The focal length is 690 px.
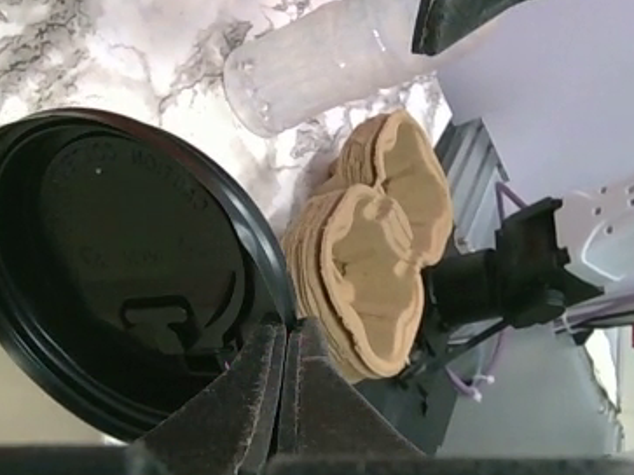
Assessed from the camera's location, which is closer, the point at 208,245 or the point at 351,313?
the point at 208,245

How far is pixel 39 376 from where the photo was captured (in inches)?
6.90

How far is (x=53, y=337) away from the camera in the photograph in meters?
0.18

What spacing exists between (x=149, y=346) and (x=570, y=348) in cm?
87.8

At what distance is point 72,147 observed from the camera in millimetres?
155

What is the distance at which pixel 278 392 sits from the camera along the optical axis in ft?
0.33

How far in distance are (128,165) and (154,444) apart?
0.09 meters

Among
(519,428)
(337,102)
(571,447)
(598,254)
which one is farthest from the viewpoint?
(571,447)

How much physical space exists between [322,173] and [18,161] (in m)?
0.38

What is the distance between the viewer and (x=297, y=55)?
0.43m

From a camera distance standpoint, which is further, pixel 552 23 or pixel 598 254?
pixel 552 23

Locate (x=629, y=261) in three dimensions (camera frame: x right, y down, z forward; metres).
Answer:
(0.228, 0.017, 0.496)

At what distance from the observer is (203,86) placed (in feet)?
1.45

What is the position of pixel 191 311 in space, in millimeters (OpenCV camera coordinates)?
(-31, 18, 167)

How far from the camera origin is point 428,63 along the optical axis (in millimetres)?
402

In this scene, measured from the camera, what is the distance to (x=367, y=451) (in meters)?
0.08

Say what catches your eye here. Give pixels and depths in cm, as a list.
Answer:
- black lid (105, 273): 17.2 cm

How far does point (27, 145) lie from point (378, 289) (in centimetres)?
33.2
